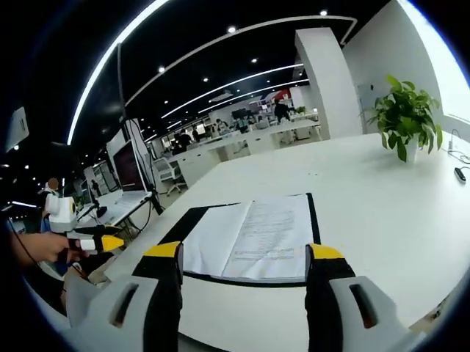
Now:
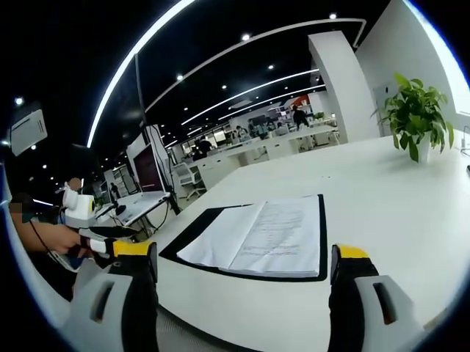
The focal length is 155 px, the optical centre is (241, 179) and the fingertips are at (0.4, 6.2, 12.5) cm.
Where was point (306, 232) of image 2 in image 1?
[299, 234]
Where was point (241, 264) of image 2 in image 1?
[234, 270]
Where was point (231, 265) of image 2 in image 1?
[224, 272]
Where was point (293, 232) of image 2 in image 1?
[286, 235]
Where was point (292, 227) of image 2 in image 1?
[284, 229]
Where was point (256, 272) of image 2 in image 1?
[251, 279]
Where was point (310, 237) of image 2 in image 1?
[304, 240]
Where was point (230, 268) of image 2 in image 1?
[223, 275]
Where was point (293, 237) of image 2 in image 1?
[286, 240]
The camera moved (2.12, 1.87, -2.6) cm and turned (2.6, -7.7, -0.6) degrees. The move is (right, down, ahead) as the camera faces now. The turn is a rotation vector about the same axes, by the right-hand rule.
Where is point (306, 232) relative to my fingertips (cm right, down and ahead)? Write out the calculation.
Match in image 1: (299, 234)
Lens distortion: too large to triangulate
Depth ~ 31.4 cm
Right of the camera ~ 14.7 cm
Down from the camera ~ 12.0 cm
Offset = (right, down, depth) - fingertips = (14.7, 12.0, 31.4) - (0.4, 6.2, 12.5) = (14.3, 5.8, 18.9) cm
Between the fingers? no
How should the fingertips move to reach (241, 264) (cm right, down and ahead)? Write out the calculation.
Match in image 1: (234, 270)
Lens distortion: too large to triangulate
Depth ~ 29.3 cm
Right of the camera ~ 0.0 cm
Down from the camera ~ 18.1 cm
Offset = (right, down, depth) - fingertips = (0.0, 18.1, 29.3) - (0.4, 6.2, 12.5) = (-0.4, 11.9, 16.8) cm
Between the fingers? no
